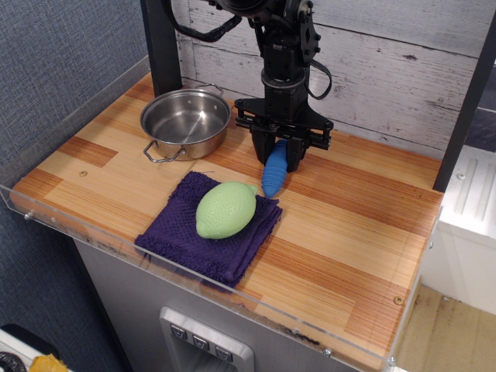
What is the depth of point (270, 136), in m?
0.50
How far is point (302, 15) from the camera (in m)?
0.37
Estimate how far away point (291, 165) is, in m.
0.49
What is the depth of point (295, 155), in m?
0.47
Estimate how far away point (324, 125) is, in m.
0.45
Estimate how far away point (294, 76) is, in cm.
42.0
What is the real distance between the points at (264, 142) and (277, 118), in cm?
3.9
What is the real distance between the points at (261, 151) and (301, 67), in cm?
10.6
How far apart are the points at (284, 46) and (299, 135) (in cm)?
9.5
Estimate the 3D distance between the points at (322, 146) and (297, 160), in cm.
3.0
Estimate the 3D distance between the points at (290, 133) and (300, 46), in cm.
10.0
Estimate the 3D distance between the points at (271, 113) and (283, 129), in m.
0.03
